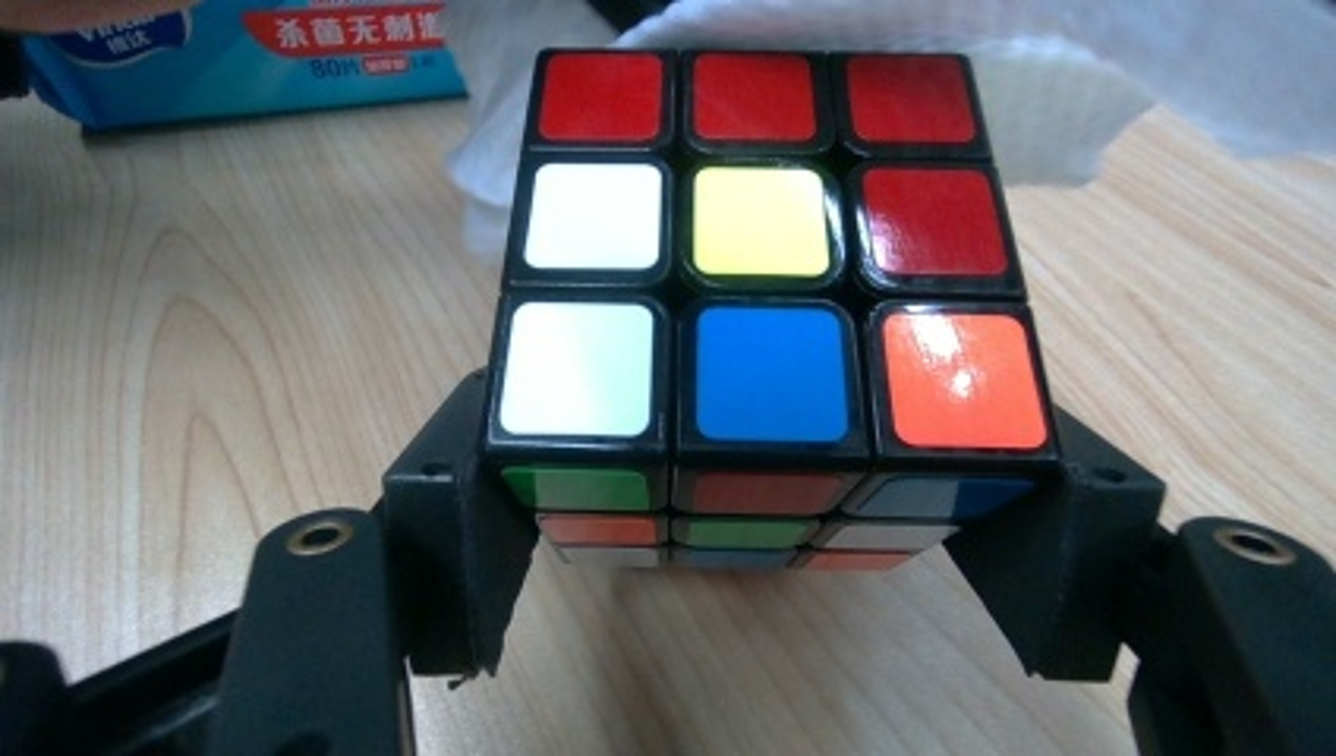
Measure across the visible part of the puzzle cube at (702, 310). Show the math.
Actual size ≈ 4.8 cm
Edge pixels: (499, 310), (1025, 310)
Size in the image = 1025 − 499 = 526 px
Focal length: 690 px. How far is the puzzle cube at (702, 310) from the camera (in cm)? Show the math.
Distance = focal length × actual size / size in the image = 690 × 4.8 / 526 = 6.3 cm
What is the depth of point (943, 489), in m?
0.062
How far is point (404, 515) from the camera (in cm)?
6.1
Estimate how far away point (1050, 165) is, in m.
0.094
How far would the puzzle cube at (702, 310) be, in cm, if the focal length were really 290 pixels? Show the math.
Distance = focal length × actual size / size in the image = 290 × 4.8 / 526 = 2.6 cm
